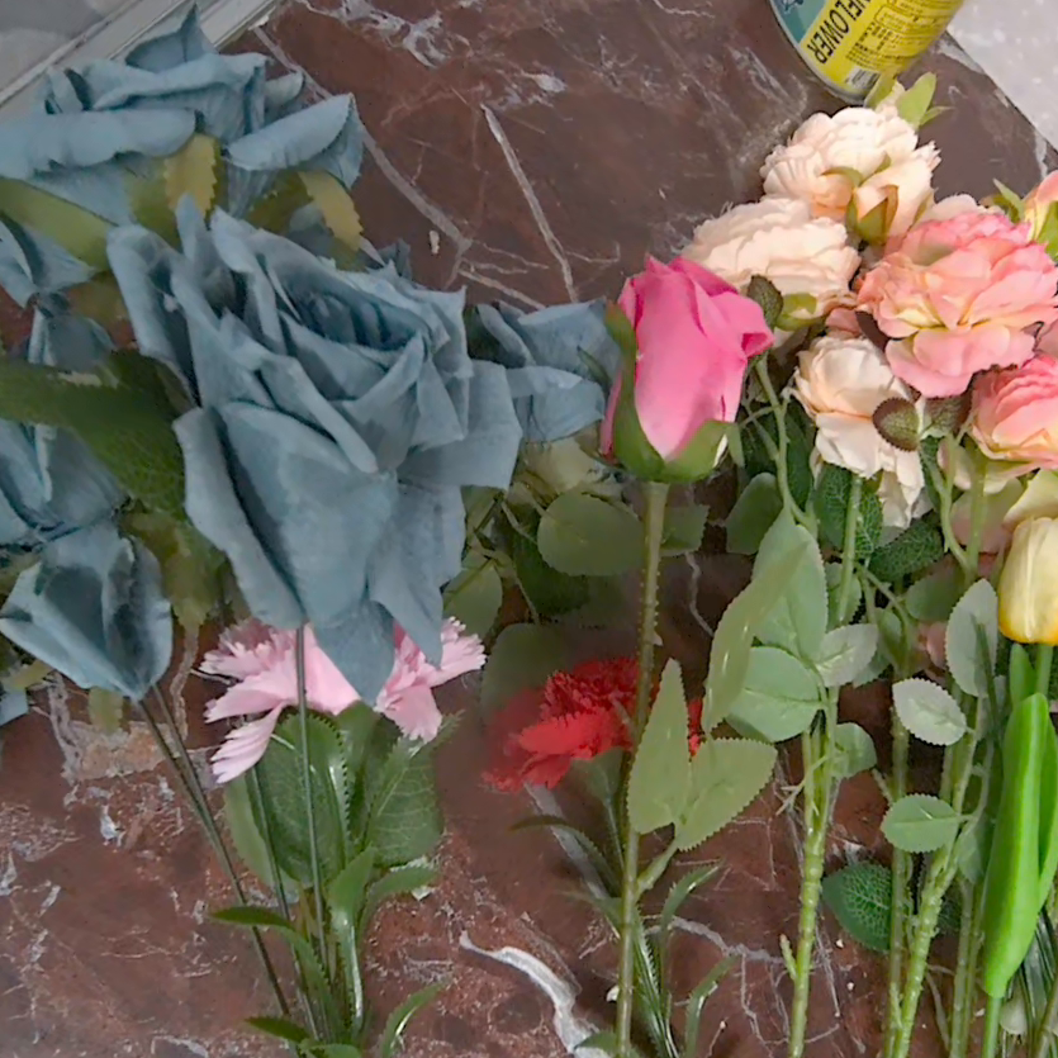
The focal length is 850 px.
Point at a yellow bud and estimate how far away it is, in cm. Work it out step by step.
Location: (1052, 608)
Edges: (1047, 517), (1052, 643)
Span in pixels = √((1052 − 1047)² + (643 − 517)²) = 126 px
Physical span ≈ 4.1 cm
Depth = focal length × physical span ÷ span in pixels = 850 × 4.1 ÷ 126 = 27.7 cm
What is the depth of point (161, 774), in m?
0.270
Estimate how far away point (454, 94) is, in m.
0.343
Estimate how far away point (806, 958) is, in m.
0.309
